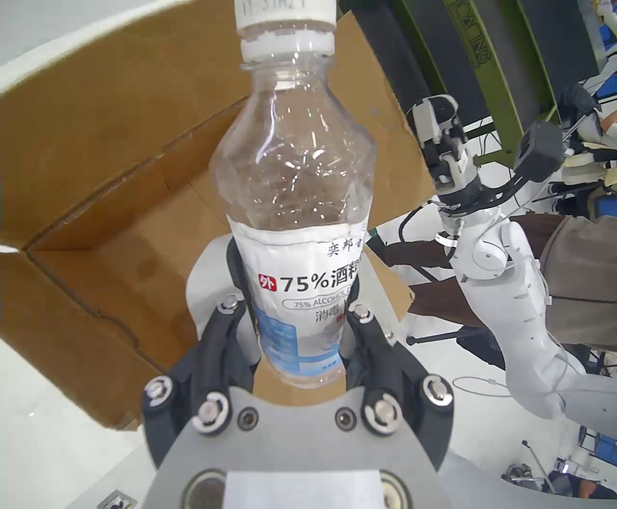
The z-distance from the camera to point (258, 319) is 0.114 m.
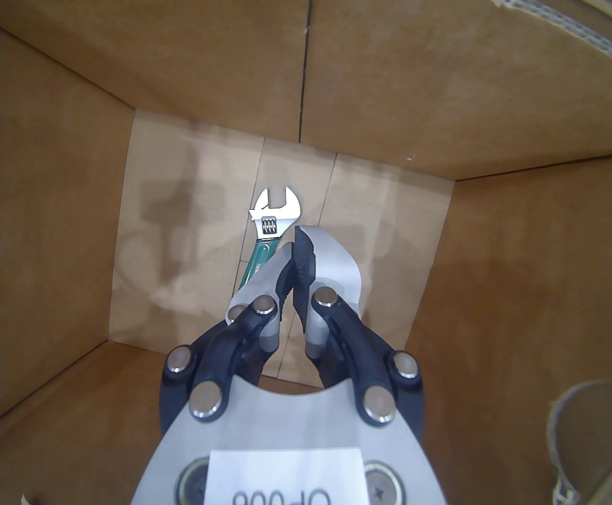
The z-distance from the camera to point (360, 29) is 0.081 m.
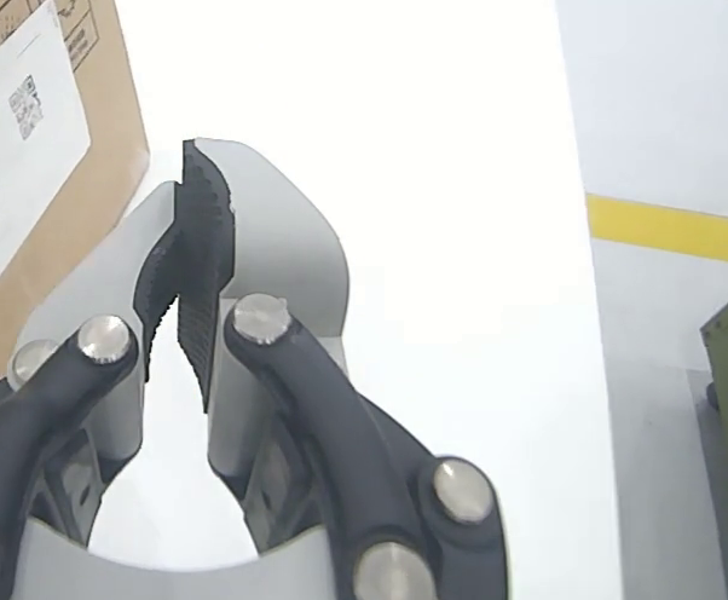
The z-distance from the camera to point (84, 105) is 0.214 m.
